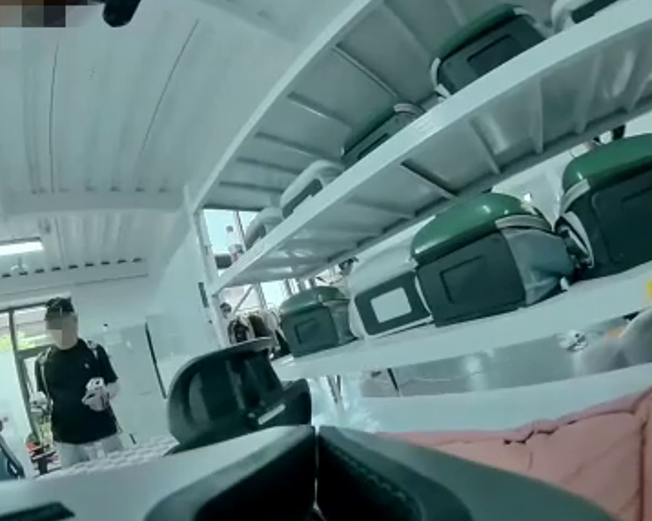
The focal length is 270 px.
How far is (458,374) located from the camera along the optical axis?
7.399 feet

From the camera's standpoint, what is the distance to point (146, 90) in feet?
4.941

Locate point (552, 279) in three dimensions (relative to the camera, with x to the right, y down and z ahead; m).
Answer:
(0.444, 0.026, 0.452)

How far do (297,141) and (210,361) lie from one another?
0.928 meters

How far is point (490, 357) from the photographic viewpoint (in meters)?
2.302

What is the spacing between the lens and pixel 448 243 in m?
0.577

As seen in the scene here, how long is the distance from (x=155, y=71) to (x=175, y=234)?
1.924 m

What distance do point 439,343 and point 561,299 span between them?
242 mm

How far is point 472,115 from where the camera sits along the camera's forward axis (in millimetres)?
467

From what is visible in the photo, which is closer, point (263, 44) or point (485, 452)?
point (485, 452)

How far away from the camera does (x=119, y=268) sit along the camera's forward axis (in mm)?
3481

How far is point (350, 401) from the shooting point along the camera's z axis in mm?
1376

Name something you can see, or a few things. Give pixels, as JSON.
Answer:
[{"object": "person", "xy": [81, 372]}]

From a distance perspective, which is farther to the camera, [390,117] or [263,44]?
[263,44]

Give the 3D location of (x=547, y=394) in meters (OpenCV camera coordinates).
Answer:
(0.756, 0.430, 0.716)

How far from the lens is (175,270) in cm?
412.2

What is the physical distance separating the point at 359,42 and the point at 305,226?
1.913ft

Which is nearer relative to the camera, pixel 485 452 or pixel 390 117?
pixel 485 452
